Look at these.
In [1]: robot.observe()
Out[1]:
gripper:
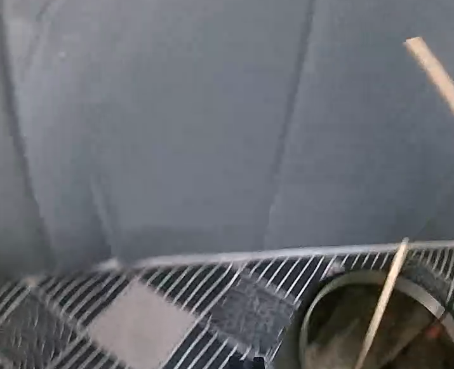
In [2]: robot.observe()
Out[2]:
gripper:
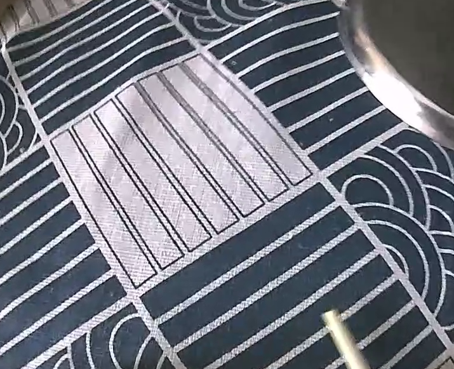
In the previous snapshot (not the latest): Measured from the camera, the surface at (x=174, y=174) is 31 centimeters away.
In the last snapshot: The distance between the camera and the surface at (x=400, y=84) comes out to 14 centimeters.
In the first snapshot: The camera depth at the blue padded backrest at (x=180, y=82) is 26 centimeters.
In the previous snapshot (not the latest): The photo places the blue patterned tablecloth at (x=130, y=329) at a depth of 32 centimeters.
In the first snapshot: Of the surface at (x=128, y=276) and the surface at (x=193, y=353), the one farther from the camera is the surface at (x=128, y=276).
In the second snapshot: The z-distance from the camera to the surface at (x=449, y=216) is 13 centimeters.
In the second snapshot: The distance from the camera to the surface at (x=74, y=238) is 13 centimeters.
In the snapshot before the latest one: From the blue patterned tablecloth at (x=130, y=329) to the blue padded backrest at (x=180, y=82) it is 22 centimeters.
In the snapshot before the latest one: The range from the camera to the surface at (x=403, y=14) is 24 centimeters.
